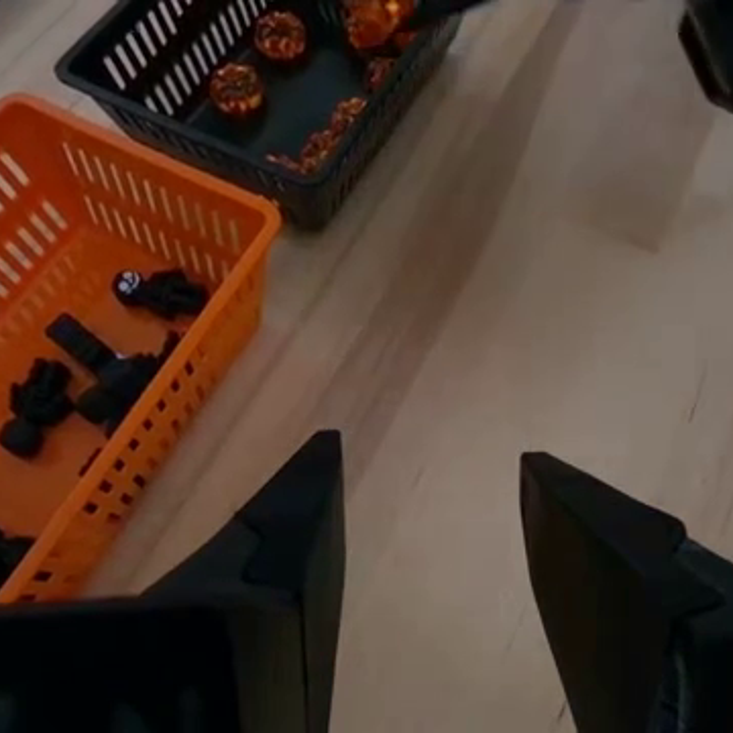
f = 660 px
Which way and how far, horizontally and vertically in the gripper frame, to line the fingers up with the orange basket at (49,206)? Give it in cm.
Left 14.9 cm, up 2.9 cm
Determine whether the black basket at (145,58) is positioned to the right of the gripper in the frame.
No
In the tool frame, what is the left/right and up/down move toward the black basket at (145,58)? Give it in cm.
Left 11.6 cm, up 8.5 cm
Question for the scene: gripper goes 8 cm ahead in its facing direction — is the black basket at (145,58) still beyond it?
Yes
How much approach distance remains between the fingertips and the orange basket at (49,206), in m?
0.164 m
